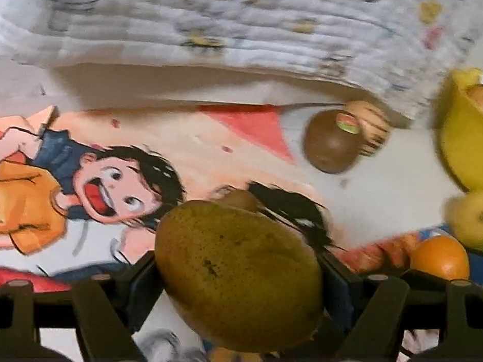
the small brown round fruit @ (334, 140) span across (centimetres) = 5.2
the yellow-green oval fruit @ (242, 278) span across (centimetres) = 6.1
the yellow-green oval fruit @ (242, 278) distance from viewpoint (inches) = 4.6
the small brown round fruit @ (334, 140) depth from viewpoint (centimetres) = 31.6
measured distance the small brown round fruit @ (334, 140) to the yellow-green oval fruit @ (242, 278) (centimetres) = 22.3
